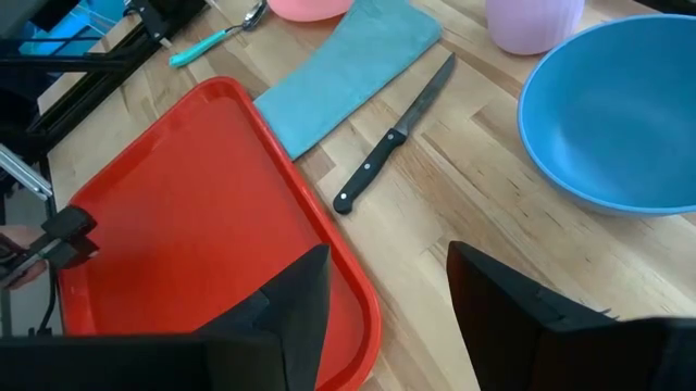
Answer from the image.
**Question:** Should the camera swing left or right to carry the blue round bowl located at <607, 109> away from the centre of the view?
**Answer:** Left

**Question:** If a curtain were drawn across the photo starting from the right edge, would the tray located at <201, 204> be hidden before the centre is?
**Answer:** No

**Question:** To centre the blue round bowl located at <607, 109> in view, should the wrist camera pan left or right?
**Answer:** Right

